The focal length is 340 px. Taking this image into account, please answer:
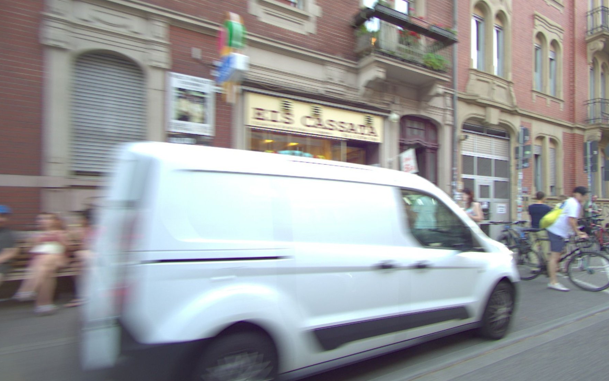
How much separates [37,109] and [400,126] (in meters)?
7.66

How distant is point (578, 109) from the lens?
45.5 feet

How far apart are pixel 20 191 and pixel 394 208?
17.1 ft

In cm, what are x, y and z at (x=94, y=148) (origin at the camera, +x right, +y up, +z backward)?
(-336, 64, -541)

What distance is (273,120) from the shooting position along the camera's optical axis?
22.7 ft

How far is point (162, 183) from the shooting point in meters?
1.99

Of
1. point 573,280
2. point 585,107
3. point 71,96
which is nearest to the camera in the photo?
point 71,96

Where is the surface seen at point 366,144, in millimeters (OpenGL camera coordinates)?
(1574, 1120, -8677)

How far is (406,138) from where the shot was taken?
9.07 meters

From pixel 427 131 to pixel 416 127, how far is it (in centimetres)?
71

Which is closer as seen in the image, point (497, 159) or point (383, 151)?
point (383, 151)

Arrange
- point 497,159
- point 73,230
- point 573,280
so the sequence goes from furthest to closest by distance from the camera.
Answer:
point 497,159 > point 573,280 > point 73,230

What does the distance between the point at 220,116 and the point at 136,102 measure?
4.66ft

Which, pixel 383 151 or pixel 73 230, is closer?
pixel 73 230

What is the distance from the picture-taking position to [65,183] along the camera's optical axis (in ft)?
16.6

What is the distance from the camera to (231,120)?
643 cm

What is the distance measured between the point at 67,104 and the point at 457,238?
5820 mm

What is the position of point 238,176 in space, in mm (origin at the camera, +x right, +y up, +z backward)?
(-444, 92, -2264)

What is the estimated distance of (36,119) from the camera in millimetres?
4897

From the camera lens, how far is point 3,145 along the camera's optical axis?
473 cm

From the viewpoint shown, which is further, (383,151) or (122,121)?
(383,151)

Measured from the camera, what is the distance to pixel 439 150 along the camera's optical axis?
9.64 metres

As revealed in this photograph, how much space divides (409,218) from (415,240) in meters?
0.20
